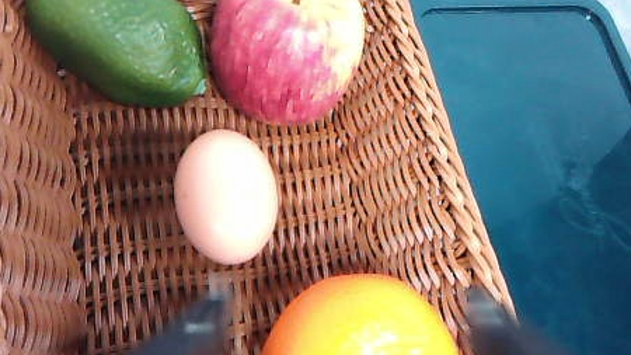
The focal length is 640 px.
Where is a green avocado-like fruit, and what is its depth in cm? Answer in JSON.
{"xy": [115, 24], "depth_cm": 26.6}
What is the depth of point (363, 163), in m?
0.320
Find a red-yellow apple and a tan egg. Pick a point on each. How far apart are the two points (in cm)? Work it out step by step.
Red-yellow apple: pixel (286, 38), depth ~ 26.9 cm
Tan egg: pixel (226, 197), depth ~ 26.0 cm
Difference across the image ~ 7.1 cm
Depth difference = 26.9 - 26.0 = 0.9 cm
Total distance = sqrt(difference across the image**2 + depth difference**2) = sqrt(7.1**2 + 0.9**2) = 7.2 cm
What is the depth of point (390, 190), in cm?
30.6
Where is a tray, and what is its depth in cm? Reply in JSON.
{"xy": [575, 199], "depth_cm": 37.7}
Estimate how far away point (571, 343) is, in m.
0.336
